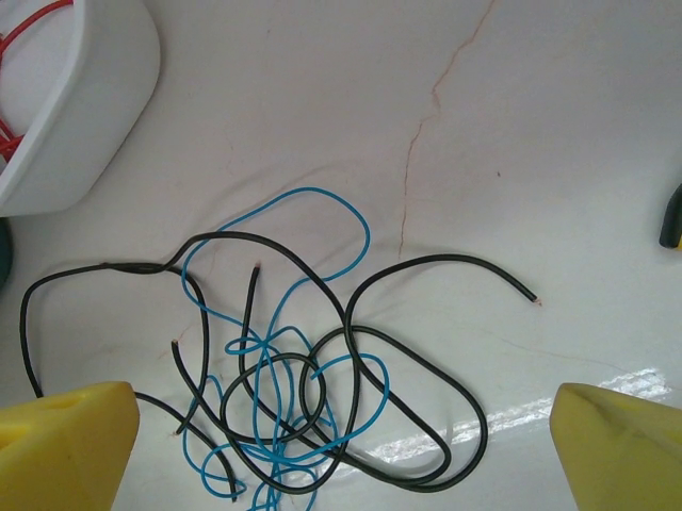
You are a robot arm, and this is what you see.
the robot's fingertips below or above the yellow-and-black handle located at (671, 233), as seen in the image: Below.
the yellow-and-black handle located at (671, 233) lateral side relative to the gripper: Right.
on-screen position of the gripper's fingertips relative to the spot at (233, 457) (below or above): Above.
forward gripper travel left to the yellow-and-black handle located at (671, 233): 8.2 centimetres.
